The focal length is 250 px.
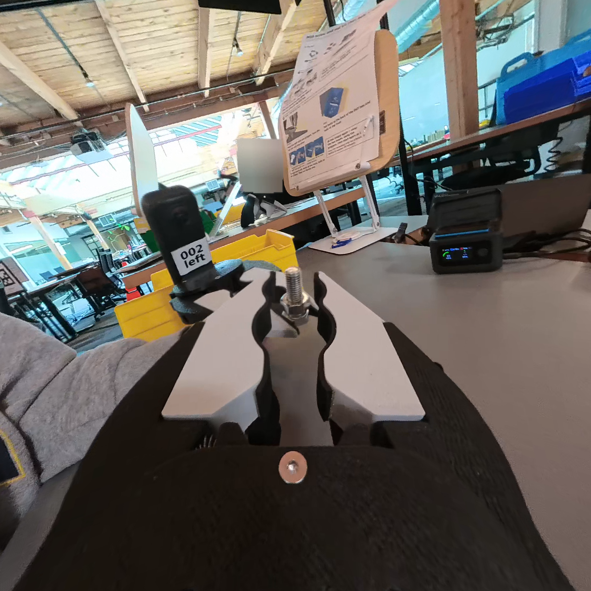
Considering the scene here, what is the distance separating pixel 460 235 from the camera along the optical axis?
307 mm

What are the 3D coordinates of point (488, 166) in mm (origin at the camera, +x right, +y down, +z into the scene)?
(1650, -1110, 2125)

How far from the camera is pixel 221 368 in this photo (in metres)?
0.076

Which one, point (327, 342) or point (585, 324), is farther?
point (585, 324)

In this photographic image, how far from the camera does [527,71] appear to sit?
1374 millimetres

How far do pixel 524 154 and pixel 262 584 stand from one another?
261.8 cm

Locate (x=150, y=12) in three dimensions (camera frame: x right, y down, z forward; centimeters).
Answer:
(-189.5, -370.8, 324.5)

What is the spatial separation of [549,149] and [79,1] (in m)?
4.926

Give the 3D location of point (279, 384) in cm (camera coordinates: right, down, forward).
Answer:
(-1.6, 8.9, 25.0)

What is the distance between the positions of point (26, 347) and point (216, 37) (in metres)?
5.784

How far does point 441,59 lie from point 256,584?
5.439 metres

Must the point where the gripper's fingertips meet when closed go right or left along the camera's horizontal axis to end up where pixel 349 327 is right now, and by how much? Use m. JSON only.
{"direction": "right", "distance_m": 0.020}

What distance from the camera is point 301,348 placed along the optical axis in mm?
292

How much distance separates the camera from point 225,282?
233 mm

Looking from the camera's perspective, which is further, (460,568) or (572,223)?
(572,223)

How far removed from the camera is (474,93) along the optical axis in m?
2.171

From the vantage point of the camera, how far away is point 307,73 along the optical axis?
25.47 inches

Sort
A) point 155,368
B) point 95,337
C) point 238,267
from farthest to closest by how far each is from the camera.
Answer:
1. point 95,337
2. point 238,267
3. point 155,368

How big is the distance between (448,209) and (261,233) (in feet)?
1.562

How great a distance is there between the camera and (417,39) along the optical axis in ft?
13.866

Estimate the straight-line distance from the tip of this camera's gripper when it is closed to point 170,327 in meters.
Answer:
0.301

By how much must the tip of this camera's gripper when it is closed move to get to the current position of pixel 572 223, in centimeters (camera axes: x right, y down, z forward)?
(37.6, -8.5, 18.4)

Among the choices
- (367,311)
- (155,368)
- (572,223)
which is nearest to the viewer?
(155,368)

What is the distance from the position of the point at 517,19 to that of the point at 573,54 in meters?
3.623

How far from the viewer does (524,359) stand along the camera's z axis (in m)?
0.187

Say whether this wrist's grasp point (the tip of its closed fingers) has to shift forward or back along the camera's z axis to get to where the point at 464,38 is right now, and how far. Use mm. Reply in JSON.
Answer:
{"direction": "forward", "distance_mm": 1861}

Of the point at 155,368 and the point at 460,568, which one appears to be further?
the point at 155,368
